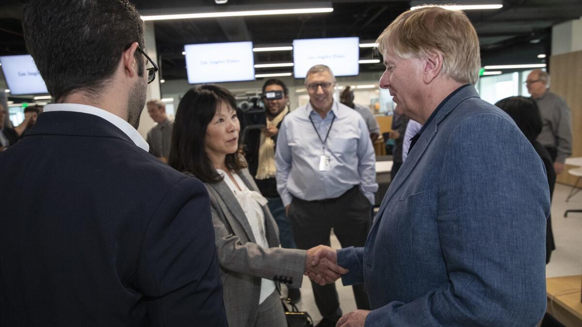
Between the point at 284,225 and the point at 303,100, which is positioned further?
the point at 303,100

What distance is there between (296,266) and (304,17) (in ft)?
30.1

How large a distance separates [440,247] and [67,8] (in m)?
0.94

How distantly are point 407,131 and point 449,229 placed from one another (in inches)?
118

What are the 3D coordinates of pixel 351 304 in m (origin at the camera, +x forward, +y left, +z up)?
(3.16, -0.51, -1.18)

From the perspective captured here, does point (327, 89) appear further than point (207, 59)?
No

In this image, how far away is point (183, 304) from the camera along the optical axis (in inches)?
28.1

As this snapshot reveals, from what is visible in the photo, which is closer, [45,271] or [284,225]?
[45,271]

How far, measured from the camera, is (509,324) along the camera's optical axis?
82cm

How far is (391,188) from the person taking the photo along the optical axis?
1111 millimetres

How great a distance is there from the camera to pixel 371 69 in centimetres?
1627

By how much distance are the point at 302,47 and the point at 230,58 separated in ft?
3.59

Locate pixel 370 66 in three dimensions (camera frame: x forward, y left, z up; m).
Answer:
(15.49, -3.25, 3.98)

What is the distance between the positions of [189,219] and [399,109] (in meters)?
0.79

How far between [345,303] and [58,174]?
2902 millimetres

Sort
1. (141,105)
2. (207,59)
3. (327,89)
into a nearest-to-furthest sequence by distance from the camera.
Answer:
(141,105) < (327,89) < (207,59)

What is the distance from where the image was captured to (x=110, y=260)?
0.67 metres

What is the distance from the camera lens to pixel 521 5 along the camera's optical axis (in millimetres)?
7461

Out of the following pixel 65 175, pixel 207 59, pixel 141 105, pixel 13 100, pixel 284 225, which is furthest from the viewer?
pixel 13 100

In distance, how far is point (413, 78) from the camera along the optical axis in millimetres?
1064

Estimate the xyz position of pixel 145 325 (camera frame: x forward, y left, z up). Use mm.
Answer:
(745, 285, -318)

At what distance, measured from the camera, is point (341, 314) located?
286cm

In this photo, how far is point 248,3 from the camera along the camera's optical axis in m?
5.62
